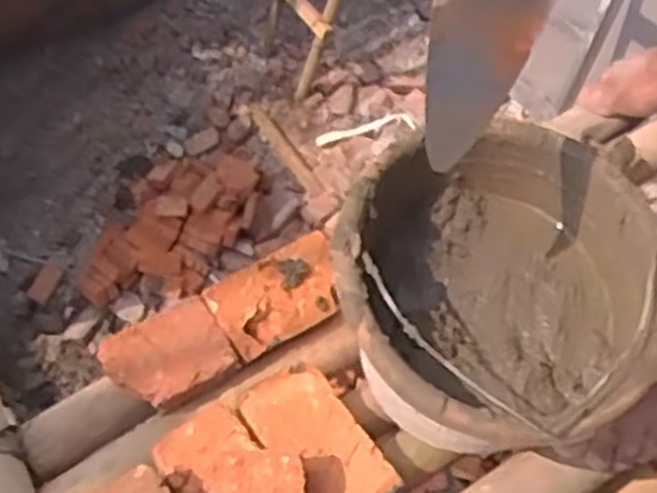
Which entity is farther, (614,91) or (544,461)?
(614,91)

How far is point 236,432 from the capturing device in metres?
0.713

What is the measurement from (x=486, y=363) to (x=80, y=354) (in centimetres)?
217.0

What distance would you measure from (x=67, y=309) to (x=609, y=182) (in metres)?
2.324

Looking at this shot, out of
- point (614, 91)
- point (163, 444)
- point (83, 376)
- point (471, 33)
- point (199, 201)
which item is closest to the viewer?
point (471, 33)

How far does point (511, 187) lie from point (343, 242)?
0.194m

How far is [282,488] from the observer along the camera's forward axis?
63.9 cm

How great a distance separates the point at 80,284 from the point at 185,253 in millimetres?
360

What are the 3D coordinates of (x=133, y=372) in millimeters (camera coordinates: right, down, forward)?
(-167, 108, 728)

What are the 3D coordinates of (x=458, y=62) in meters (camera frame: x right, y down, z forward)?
(0.086, -0.122, 0.572)

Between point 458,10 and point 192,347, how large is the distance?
36.4 centimetres

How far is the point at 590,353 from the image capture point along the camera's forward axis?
2.273 ft

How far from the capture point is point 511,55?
584 millimetres

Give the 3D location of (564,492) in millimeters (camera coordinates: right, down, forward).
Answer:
(196, 204, 718)

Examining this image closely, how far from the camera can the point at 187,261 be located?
2829 mm

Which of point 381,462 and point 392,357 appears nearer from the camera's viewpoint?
point 392,357

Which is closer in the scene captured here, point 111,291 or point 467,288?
point 467,288

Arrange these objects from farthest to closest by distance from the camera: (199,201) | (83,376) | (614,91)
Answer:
1. (199,201)
2. (83,376)
3. (614,91)

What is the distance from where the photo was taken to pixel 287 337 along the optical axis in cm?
78.7

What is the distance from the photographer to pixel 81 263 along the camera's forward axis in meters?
2.789

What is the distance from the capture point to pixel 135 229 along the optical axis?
2.839 metres

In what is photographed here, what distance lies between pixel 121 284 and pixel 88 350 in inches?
9.21

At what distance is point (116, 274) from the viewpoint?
8.970ft
